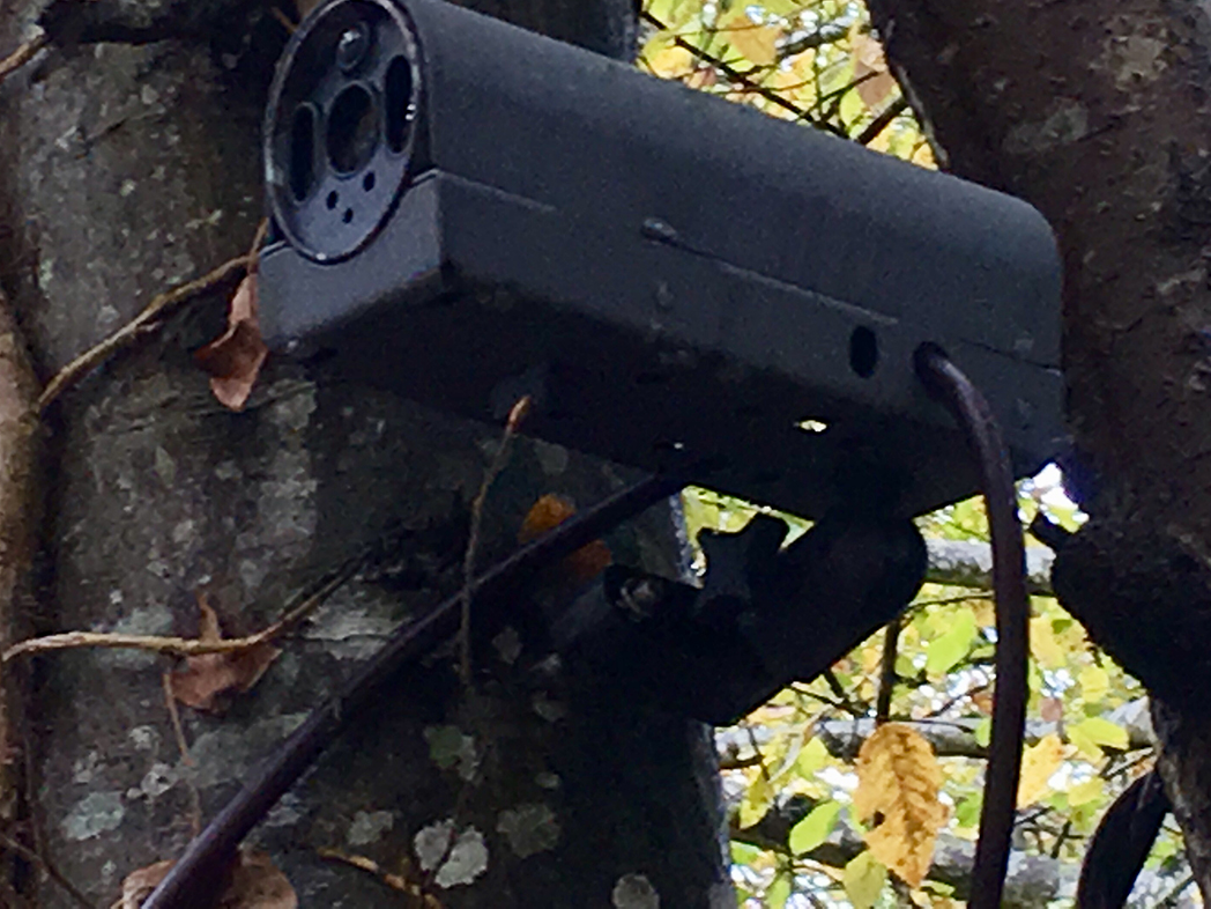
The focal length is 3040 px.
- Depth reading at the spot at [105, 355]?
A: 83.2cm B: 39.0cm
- A
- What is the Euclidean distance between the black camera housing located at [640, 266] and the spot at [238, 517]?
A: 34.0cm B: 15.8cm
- B
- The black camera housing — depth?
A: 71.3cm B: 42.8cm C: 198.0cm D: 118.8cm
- A
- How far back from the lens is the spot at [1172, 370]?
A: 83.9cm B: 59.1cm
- A
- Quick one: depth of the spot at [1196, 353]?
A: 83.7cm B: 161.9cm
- A
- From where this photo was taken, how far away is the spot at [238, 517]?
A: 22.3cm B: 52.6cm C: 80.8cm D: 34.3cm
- C
